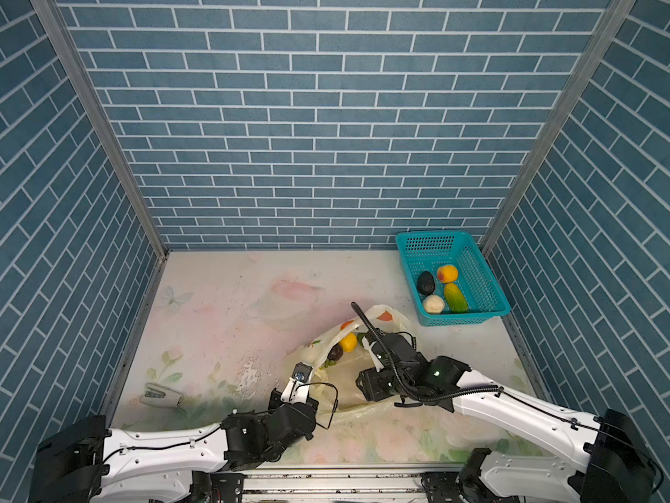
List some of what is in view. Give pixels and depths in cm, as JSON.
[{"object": "aluminium base rail", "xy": [314, 498], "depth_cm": 74.5}]
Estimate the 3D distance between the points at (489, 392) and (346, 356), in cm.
46.6
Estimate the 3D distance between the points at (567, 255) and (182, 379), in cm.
107.7
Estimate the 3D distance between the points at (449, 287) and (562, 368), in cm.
36.4
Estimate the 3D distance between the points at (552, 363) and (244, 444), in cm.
85.9
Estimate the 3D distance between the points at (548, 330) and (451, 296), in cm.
26.7
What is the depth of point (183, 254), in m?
1.252
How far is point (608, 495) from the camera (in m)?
0.412
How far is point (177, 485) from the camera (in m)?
0.599
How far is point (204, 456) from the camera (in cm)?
51.8
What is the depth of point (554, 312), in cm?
92.4
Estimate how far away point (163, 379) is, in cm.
92.7
